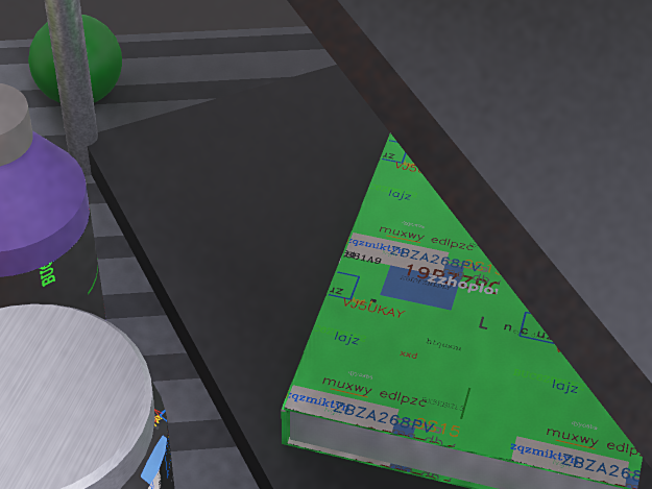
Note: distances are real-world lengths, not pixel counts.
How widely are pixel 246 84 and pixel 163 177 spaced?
9.3 cm

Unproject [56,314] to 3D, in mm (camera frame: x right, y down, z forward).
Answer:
(-83, 21, 437)

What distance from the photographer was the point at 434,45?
0.293 meters

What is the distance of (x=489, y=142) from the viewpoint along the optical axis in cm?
27.1

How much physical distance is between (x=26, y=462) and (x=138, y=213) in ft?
0.692

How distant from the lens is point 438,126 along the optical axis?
0.903 ft

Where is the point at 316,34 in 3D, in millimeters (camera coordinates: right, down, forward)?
(-2, -48, 321)

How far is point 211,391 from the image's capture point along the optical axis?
1.780 ft

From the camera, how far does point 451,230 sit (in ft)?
1.834

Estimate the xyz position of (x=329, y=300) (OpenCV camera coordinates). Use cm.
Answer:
(0.1, 2.1, 53.2)

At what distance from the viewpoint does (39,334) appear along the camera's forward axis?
0.431 m

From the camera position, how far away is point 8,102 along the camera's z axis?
48.0cm

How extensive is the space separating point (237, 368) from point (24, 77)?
0.227 m

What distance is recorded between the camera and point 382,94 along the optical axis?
29.6 cm

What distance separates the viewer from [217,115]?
64.1cm
